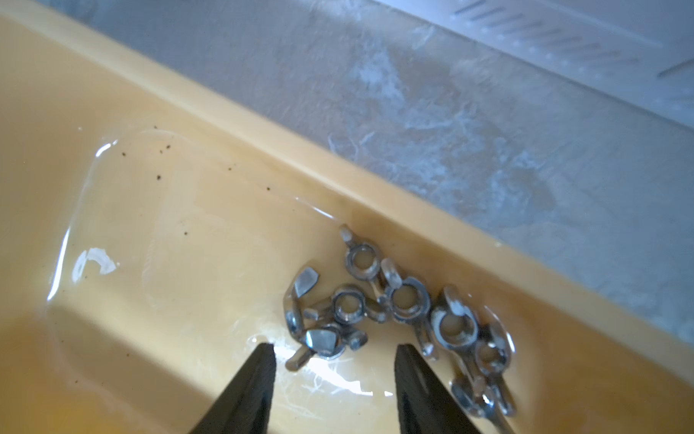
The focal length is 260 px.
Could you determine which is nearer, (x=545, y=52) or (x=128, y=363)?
(x=545, y=52)

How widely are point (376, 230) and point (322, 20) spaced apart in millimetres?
89

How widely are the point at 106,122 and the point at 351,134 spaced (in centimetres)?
11.1

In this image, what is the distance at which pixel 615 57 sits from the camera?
0.090m

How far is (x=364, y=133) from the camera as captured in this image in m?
0.114

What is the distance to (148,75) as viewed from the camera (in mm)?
50

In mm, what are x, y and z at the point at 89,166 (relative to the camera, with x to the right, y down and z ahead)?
(-124, -22, 117)

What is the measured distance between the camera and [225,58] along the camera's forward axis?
4.54 inches

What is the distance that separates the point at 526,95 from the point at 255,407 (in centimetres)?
14.5

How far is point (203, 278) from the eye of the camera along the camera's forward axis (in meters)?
0.121

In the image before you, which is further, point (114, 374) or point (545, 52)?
point (114, 374)

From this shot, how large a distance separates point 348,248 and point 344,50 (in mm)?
81

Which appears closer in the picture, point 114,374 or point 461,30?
point 461,30

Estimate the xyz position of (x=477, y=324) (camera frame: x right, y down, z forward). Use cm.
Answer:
(5.3, 4.1, 10.8)

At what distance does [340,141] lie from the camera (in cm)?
11.5

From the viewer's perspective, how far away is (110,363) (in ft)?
0.416

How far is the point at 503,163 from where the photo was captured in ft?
0.368

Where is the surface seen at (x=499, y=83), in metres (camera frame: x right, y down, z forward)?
(0.063, -0.052, 0.110)

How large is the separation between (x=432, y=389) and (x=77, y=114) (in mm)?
163

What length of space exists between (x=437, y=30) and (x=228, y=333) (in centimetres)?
15.8

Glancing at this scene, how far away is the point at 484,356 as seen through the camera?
0.112 m
